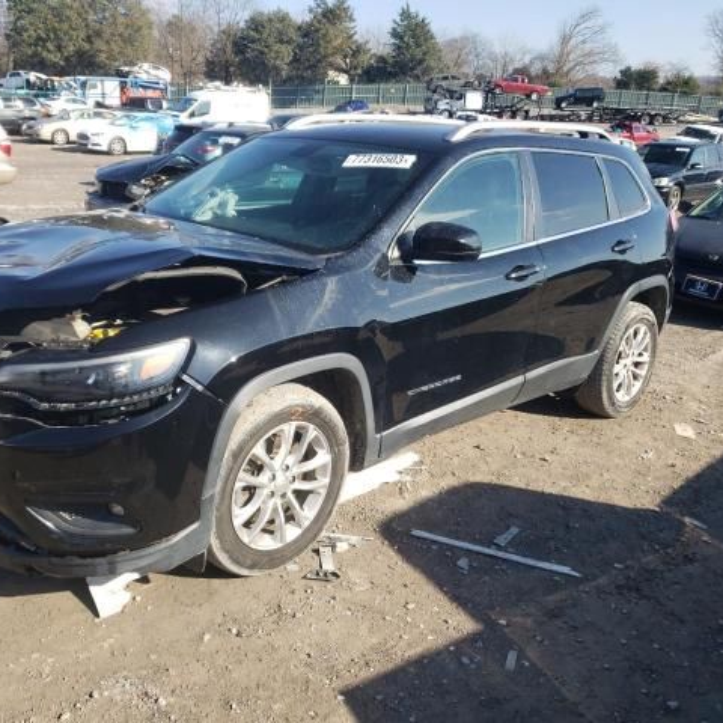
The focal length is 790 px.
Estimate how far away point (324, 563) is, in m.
3.500
